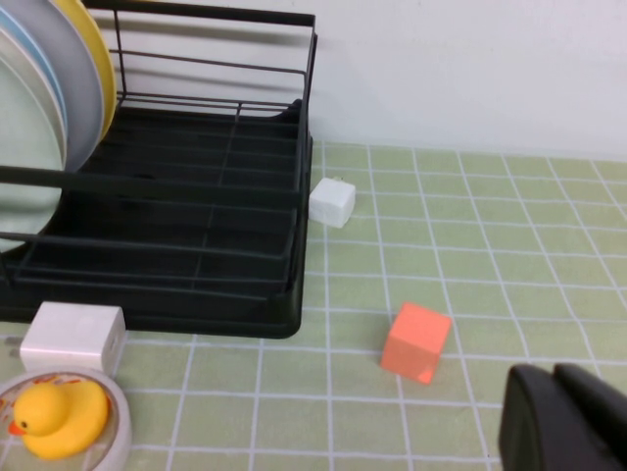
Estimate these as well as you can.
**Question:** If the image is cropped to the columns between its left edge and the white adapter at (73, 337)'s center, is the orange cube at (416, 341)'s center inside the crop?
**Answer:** No.

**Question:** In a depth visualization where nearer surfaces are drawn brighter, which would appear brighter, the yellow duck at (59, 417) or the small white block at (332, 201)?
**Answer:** The yellow duck.

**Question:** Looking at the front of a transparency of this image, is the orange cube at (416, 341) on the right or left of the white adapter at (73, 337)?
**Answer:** Right.

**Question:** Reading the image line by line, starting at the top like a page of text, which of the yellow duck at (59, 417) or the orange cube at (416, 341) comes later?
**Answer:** The yellow duck.

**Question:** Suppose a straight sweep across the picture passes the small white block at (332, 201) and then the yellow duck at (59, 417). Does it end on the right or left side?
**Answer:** Left.

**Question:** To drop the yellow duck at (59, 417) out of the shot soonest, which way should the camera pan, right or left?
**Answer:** Right.

